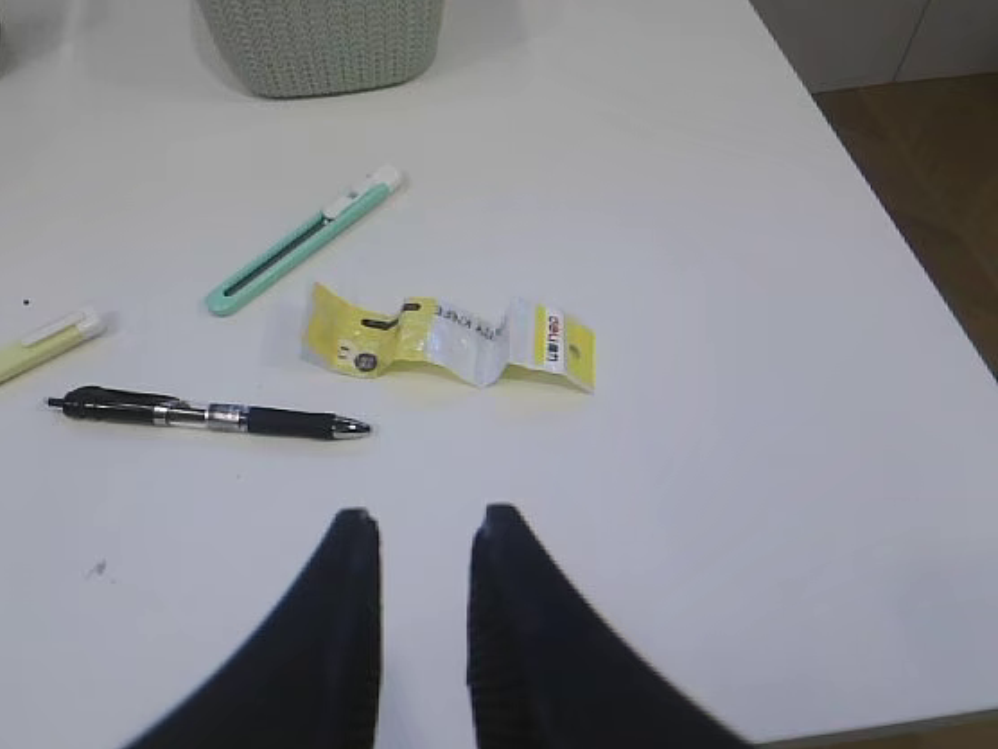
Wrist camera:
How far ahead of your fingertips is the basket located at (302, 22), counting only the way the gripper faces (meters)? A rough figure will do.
0.42 meters
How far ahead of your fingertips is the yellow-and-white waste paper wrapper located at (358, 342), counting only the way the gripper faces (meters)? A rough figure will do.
0.28 meters
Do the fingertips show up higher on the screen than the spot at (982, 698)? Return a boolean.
true
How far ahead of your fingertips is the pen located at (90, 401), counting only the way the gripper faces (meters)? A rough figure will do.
0.25 meters
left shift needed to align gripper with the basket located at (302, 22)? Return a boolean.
true
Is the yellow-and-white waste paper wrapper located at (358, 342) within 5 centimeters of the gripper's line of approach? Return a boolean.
false
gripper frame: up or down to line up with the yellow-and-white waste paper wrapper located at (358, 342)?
down
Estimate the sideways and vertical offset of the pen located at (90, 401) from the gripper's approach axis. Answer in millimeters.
left: 141 millimeters, down: 110 millimeters
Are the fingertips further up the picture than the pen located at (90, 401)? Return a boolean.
false
